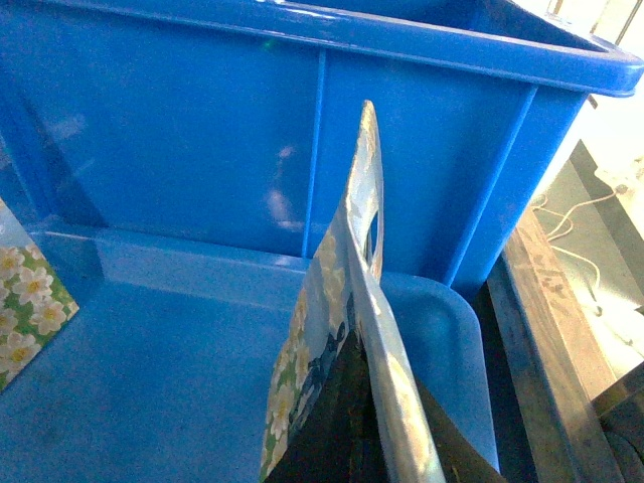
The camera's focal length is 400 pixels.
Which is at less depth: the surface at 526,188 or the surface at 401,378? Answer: the surface at 401,378
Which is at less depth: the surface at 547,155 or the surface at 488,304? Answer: the surface at 547,155
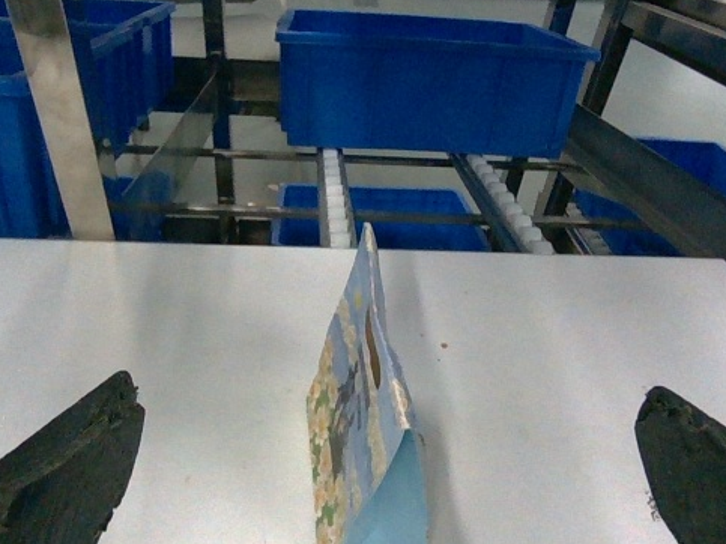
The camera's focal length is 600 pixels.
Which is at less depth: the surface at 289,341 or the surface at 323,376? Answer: the surface at 323,376
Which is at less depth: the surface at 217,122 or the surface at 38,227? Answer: the surface at 38,227
